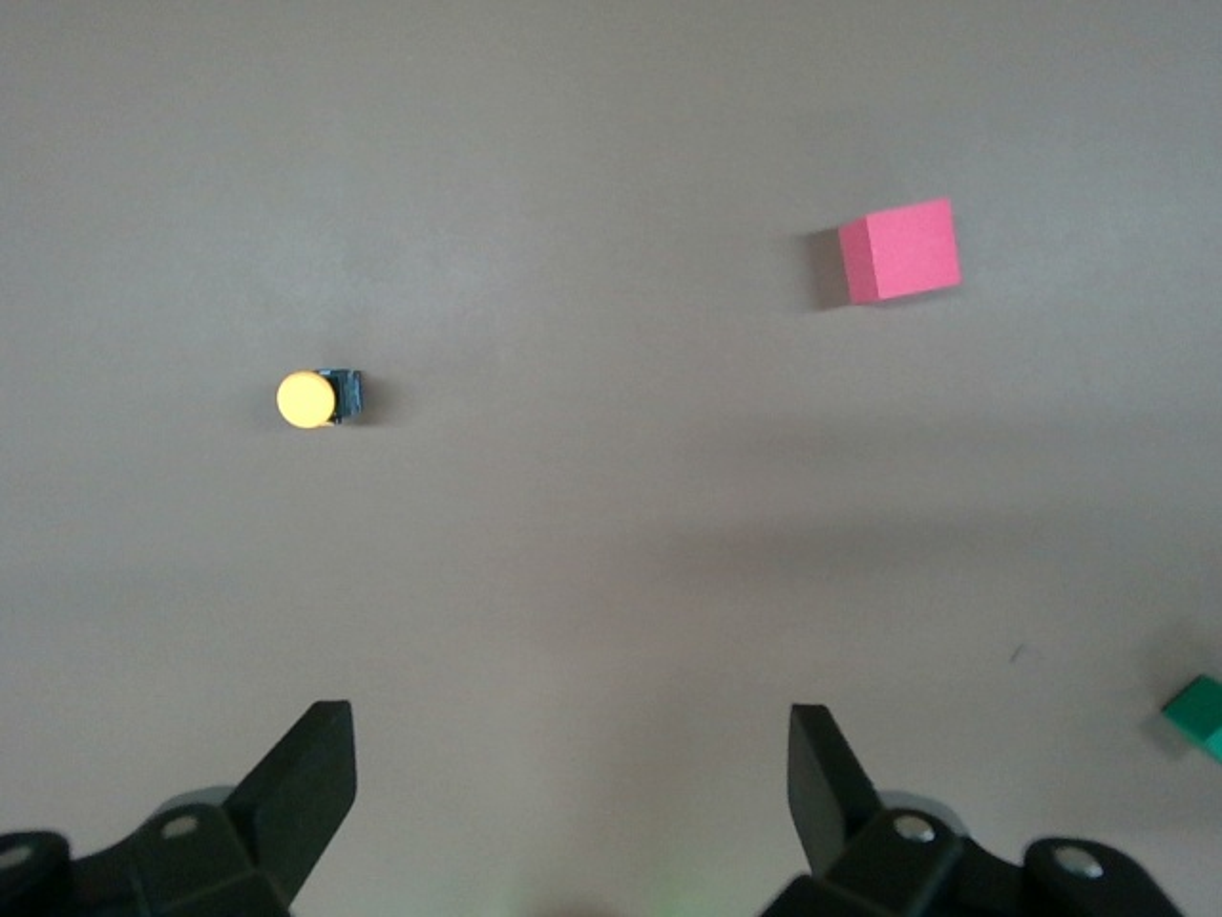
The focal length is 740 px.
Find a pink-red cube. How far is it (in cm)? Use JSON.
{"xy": [902, 253], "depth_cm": 51.3}
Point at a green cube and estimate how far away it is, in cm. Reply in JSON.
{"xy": [1194, 707], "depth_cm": 62.2}
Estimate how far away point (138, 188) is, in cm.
55.2
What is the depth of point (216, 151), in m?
0.549
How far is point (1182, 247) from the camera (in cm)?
57.4
